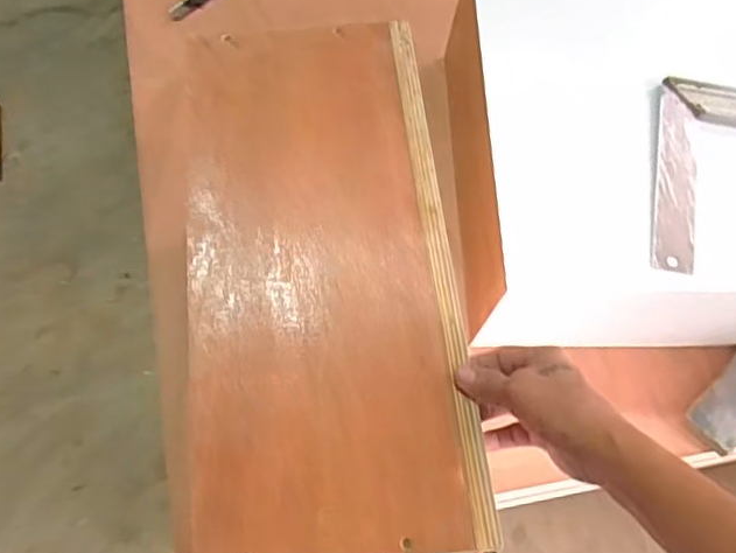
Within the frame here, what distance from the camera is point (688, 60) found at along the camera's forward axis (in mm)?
851

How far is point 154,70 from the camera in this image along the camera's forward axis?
1.06m

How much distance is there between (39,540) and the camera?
1235 mm

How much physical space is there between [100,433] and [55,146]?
2.057 ft

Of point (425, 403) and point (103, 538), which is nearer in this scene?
point (425, 403)

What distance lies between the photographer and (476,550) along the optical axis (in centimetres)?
50.0

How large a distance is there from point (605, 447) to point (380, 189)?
278mm

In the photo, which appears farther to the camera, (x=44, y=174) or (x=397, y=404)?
(x=44, y=174)

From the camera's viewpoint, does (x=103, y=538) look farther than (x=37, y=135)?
No

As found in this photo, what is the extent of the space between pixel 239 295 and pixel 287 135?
0.534ft

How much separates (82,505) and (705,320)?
1.08 metres

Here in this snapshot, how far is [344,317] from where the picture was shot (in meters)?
0.56

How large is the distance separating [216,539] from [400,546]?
131mm

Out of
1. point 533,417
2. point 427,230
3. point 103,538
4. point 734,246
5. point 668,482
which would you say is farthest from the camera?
point 103,538

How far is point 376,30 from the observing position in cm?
67.0

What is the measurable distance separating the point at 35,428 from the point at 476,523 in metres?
1.09

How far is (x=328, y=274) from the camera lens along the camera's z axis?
57.1cm

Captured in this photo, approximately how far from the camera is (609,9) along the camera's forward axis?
35.12 inches

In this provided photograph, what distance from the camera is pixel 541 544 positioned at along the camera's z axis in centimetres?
126.1

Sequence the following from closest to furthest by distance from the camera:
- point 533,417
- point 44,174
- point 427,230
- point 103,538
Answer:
1. point 533,417
2. point 427,230
3. point 103,538
4. point 44,174

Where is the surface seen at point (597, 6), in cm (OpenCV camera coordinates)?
(28.9, -34.1, 89.5)

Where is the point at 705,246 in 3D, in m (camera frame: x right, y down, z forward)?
(0.359, -0.032, 0.766)

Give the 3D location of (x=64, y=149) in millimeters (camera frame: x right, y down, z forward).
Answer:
(-655, -273, 1458)
